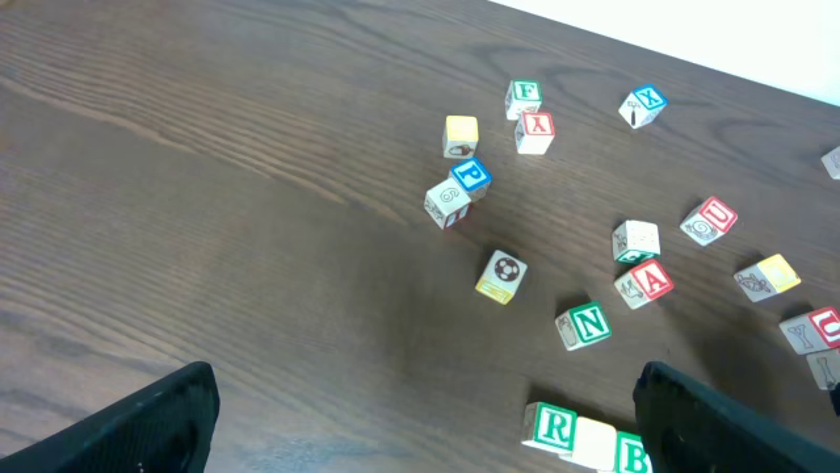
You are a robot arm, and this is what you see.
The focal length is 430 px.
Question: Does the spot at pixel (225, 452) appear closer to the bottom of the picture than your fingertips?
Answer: yes

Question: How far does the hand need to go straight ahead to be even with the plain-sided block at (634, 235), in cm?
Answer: about 27.4 centimeters

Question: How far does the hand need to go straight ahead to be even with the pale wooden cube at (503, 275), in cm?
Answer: about 23.3 centimeters

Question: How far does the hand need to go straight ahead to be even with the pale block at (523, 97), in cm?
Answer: about 39.1 centimeters

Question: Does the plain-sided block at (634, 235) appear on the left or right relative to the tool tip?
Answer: right

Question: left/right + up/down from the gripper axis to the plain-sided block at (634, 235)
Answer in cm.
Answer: right: 19.0 centimeters, down: 9.5 centimeters

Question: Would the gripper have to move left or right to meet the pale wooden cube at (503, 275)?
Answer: right

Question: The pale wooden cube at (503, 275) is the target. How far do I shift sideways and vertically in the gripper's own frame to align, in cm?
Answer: right: 6.7 centimeters, down: 11.2 centimeters

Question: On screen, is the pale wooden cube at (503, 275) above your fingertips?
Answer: yes

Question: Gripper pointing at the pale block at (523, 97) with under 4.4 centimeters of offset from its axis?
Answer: no

